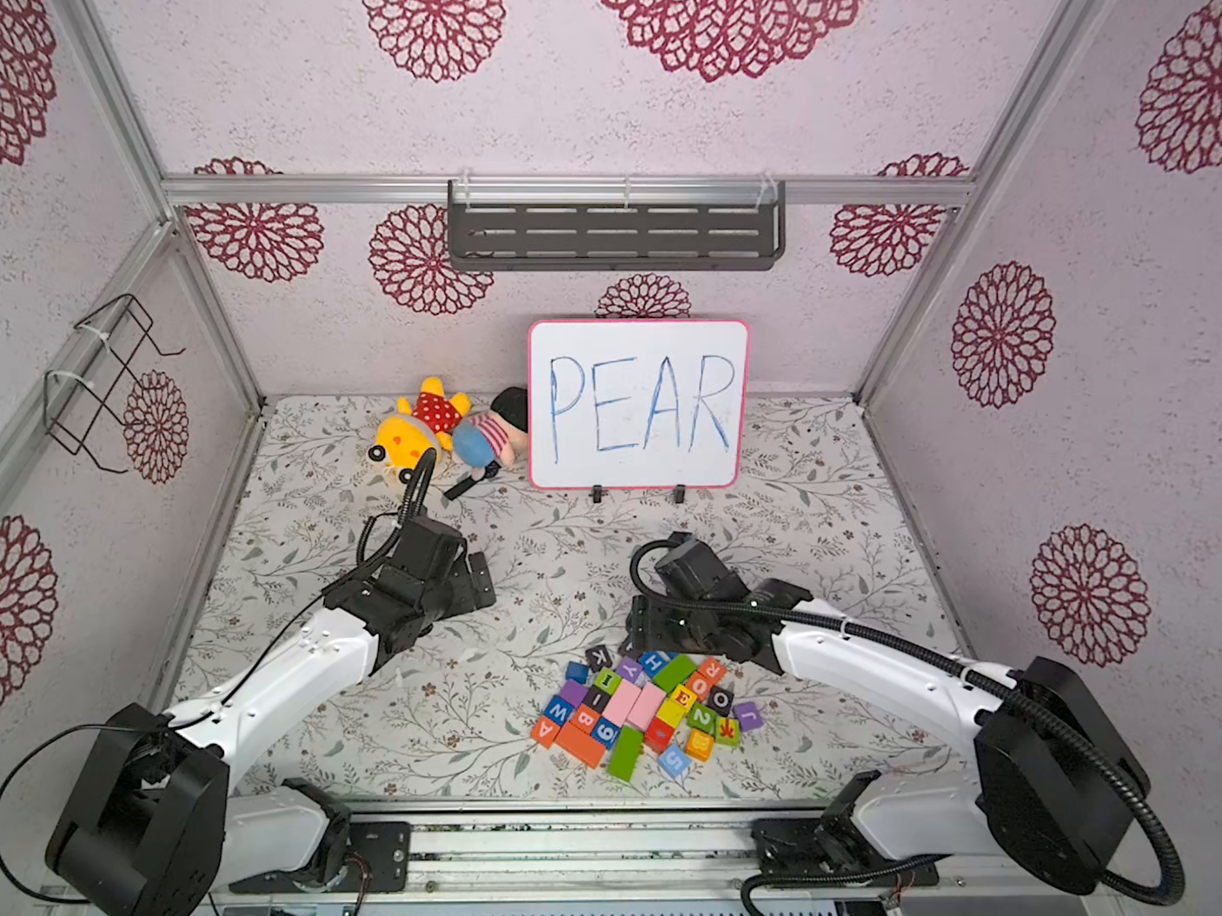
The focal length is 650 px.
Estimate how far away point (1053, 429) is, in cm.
84.5
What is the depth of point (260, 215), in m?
0.997
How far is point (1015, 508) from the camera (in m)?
0.919
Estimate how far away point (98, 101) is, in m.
0.832
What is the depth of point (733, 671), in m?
0.902
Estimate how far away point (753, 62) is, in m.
0.835
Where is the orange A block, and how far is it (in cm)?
(544, 731), 83.5 cm
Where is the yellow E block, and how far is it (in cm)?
(674, 710), 84.7 cm
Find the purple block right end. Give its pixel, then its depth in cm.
(749, 715), 85.1 cm
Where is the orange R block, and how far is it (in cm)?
(711, 672), 88.7 cm
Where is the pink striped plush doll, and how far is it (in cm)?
(499, 434), 108.8 cm
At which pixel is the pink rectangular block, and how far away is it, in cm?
(633, 705), 85.8 cm
